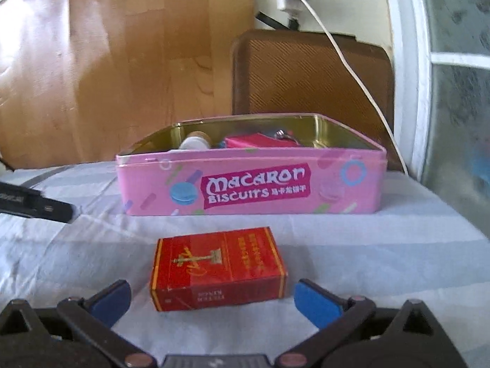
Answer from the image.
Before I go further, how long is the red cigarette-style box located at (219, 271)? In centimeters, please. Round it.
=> I'd guess 9 cm.
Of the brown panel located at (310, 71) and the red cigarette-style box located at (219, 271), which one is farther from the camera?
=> The brown panel is deeper.
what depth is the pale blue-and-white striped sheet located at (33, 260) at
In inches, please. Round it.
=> Estimated at 9 in.
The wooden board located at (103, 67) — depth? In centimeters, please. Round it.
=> 47 cm, roughly.
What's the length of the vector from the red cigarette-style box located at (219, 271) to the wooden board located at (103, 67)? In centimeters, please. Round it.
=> 55 cm
